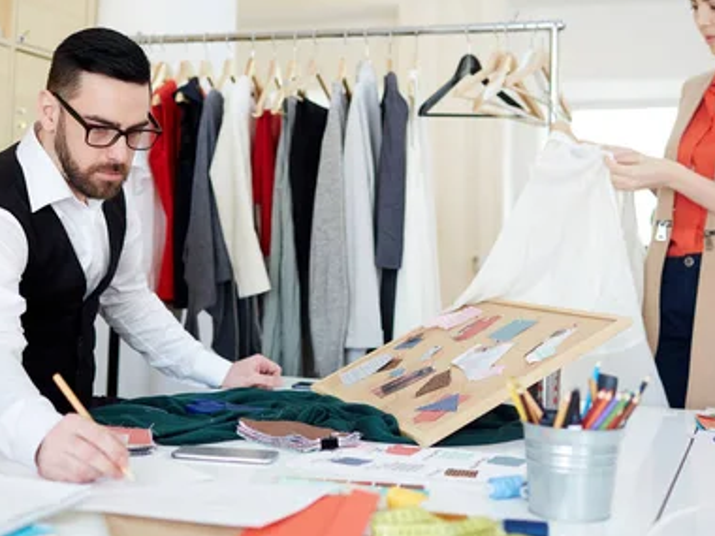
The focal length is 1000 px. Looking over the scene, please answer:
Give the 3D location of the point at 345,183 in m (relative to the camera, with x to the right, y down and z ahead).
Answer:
(-0.04, -0.25, 2.99)

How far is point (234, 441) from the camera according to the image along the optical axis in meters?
1.46

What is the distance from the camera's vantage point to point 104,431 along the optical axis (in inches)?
45.7

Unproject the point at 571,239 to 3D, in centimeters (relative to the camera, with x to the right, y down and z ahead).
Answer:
(45, -6, 214)

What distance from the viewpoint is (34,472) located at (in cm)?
122

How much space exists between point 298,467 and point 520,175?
4826mm

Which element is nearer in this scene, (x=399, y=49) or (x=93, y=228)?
(x=93, y=228)

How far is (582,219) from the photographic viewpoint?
2140mm

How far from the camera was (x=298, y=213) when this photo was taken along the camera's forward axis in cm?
305

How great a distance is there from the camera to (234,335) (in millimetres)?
3059

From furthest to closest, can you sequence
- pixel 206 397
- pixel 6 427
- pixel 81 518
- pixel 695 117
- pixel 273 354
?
pixel 273 354 > pixel 695 117 > pixel 206 397 > pixel 6 427 > pixel 81 518

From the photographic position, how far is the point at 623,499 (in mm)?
1157

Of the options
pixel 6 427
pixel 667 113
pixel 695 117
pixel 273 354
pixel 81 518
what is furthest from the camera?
pixel 667 113

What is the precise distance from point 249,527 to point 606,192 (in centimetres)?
140

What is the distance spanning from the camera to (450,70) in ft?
19.1

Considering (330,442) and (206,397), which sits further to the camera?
(206,397)

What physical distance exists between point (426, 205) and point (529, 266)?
2.98 ft

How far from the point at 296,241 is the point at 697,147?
1.22m

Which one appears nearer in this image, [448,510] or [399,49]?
[448,510]

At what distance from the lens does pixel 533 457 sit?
1.08m

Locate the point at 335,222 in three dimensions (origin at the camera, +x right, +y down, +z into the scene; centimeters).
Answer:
(-6, -13, 297)

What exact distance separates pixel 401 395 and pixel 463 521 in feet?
2.24

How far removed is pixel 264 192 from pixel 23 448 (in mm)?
1952
